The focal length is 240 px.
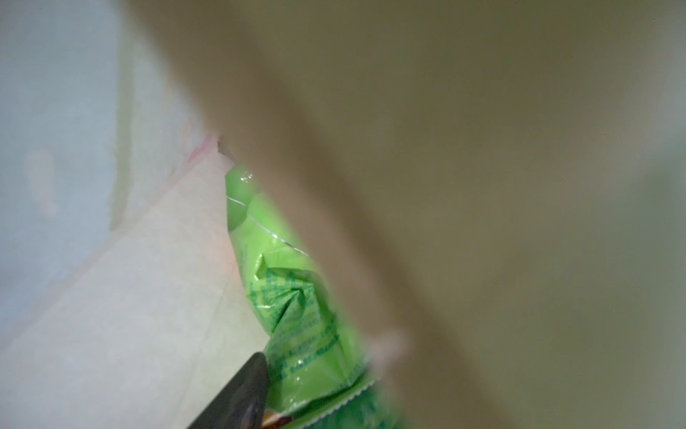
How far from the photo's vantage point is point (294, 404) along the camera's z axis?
86 millimetres

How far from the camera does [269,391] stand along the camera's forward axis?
0.09 meters

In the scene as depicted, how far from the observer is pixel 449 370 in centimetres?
8.1

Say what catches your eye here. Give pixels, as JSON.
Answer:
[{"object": "bright green packet", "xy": [293, 297]}]

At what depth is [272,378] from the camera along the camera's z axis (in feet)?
0.29

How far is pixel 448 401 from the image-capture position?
0.267 feet

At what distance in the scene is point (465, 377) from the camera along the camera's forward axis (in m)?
0.15

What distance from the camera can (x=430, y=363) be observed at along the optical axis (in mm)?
147

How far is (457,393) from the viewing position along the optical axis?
7.5 centimetres
